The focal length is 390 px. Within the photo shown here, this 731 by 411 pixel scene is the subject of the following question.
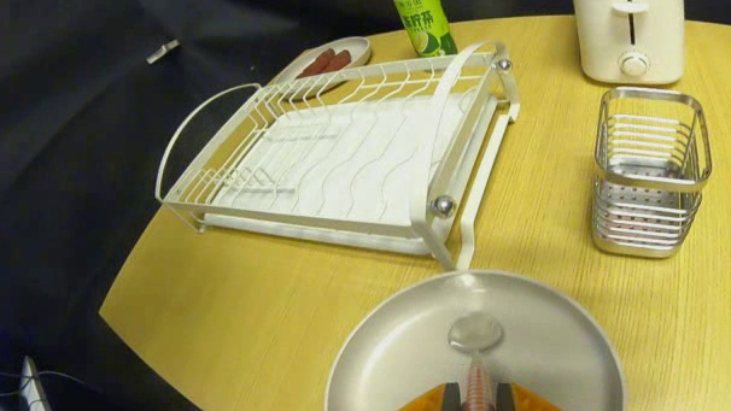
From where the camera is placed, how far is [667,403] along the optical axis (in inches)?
5.77

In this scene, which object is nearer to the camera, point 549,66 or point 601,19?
point 601,19

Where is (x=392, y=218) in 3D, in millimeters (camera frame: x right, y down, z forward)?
(24, 13, 351)

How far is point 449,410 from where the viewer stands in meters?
0.112

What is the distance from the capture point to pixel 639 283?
0.679ft

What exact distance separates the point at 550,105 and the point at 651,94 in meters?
0.176

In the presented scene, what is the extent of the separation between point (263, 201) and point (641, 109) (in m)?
0.443

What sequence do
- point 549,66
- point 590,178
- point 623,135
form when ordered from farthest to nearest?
point 549,66 > point 590,178 > point 623,135

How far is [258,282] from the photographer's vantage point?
392 millimetres

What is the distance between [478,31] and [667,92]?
17.99 inches

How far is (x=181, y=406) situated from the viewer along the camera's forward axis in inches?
38.68

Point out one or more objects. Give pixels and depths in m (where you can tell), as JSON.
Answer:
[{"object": "bottle", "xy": [421, 6], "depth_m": 0.447}, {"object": "white wire dish rack", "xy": [341, 147]}, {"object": "small dish", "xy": [327, 60], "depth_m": 0.701}, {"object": "spoon", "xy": [477, 388]}, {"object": "metal basket", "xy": [651, 171]}, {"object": "white toaster", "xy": [627, 15], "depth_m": 0.277}]

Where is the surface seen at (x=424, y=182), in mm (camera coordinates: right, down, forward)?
(33, -15, 226)

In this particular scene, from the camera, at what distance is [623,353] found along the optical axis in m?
0.184

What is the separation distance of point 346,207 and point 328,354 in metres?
0.164

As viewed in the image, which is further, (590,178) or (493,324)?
(590,178)

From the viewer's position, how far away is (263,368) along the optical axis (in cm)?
31.6

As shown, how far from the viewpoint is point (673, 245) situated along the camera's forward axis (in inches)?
7.66
